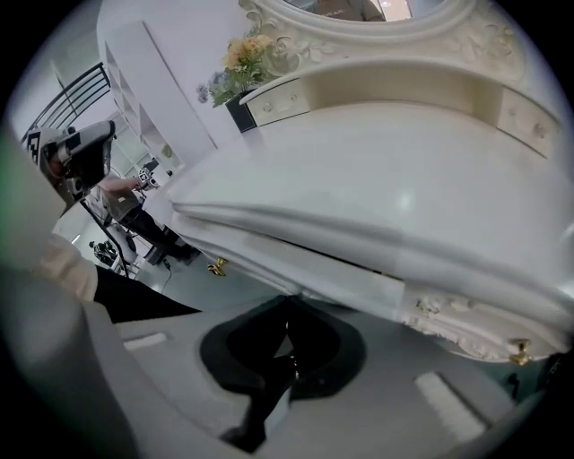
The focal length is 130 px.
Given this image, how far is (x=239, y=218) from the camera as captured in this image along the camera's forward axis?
102mm

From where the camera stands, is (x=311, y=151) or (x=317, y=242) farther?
(x=311, y=151)

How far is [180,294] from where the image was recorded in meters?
1.019

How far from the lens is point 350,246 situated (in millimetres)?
53

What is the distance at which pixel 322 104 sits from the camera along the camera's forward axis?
0.256 metres

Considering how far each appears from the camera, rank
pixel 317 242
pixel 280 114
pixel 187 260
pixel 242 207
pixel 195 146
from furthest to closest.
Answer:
pixel 187 260
pixel 195 146
pixel 280 114
pixel 242 207
pixel 317 242

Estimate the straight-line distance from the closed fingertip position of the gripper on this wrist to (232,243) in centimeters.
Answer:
5.8

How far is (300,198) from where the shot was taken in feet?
0.270

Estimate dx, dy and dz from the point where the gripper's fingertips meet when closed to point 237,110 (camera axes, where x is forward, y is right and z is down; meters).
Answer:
(0.243, -0.166, -0.444)

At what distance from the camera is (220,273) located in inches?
5.18

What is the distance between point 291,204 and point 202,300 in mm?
1241

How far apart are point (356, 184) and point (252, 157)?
0.428ft

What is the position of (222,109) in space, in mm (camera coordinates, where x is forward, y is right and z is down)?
(512, -336, -599)

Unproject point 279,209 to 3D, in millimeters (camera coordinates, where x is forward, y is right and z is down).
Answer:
(83, -6, -12)

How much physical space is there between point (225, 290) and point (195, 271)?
1.637 ft

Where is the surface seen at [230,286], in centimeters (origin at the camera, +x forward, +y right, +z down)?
(90.6, -43.7, 43.0)

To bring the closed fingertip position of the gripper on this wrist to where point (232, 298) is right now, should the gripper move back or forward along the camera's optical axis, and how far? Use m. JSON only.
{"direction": "forward", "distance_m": 0.735}

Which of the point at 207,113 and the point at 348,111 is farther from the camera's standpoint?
the point at 207,113

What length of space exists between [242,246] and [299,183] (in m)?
0.067

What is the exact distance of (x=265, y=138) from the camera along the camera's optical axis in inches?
7.44

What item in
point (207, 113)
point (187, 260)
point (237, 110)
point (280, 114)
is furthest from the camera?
point (187, 260)

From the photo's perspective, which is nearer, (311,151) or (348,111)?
(311,151)

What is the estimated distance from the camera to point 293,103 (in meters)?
0.246

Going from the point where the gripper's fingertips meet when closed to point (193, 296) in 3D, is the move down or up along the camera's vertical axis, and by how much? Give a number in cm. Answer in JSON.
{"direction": "down", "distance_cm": 54.1}

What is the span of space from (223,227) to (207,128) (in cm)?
98.0

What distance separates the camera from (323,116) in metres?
0.183

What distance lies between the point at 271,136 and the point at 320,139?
0.098 m
